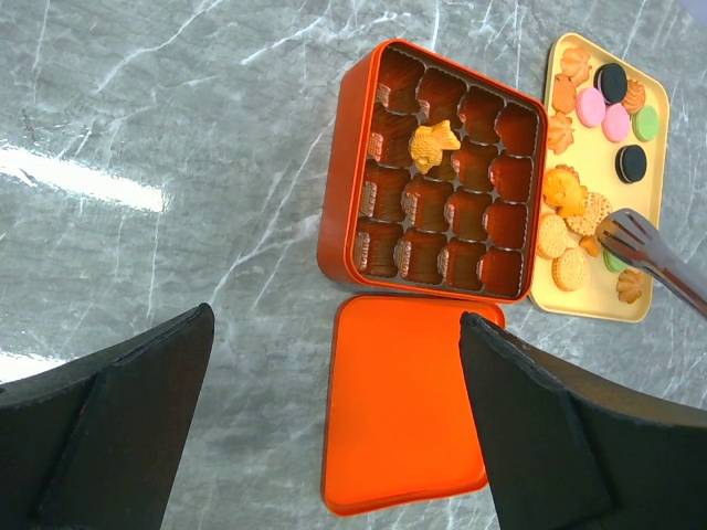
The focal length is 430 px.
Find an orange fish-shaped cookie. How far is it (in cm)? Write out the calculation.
Pixel: (431, 140)
Opposite edges: (411, 156), (453, 132)
Span in pixels = sqrt((453 - 411)**2 + (156 - 132)**2) = 48 px
True span ~ 3.8 cm
Distance = focal length * true span / span in pixels = 430 * 3.8 / 48 = 34.0 cm
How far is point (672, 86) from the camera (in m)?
0.581
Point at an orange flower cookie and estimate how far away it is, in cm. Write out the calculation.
Pixel: (560, 137)
Opposite edges: (561, 113), (561, 152)
Span in pixels = 152 - 113 = 39 px
True span ~ 4.2 cm
Distance = focal length * true span / span in pixels = 430 * 4.2 / 39 = 46.3 cm
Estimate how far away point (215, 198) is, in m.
0.317
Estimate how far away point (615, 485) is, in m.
0.062
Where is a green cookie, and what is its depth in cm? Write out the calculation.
Pixel: (646, 124)
Opposite edges: (645, 106), (645, 140)
Span in pixels = 140 - 106 = 34 px
True span ~ 4.3 cm
Distance = focal length * true span / span in pixels = 430 * 4.3 / 34 = 54.4 cm
